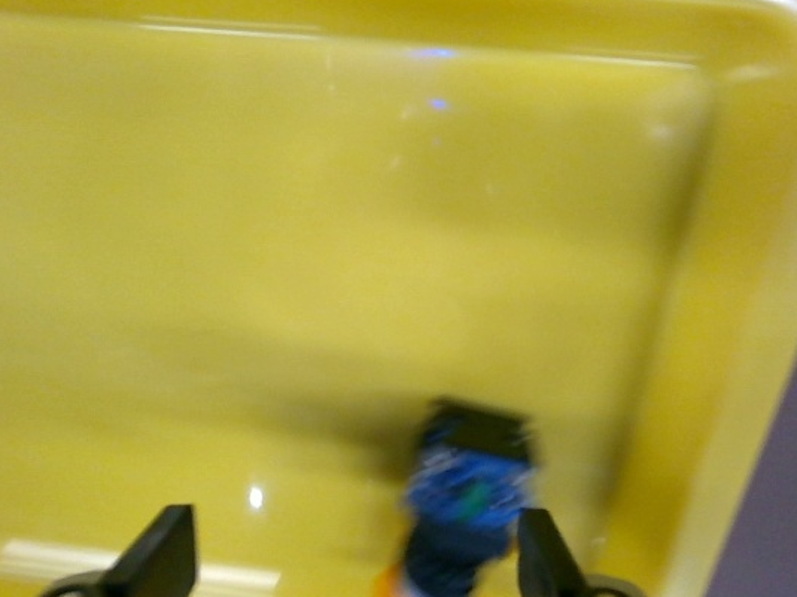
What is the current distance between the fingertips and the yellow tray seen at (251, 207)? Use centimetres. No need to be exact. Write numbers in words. Ten centimetres
